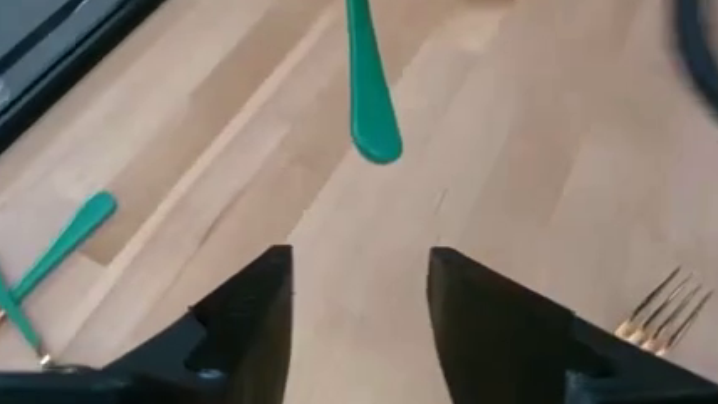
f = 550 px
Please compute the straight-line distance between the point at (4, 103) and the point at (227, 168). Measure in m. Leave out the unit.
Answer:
0.196
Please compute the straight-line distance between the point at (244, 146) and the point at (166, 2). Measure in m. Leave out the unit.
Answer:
0.199
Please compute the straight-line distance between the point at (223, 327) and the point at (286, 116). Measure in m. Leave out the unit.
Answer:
0.353
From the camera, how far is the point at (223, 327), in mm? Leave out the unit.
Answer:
70
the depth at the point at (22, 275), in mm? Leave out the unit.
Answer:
339
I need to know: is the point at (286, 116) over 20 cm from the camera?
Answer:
Yes
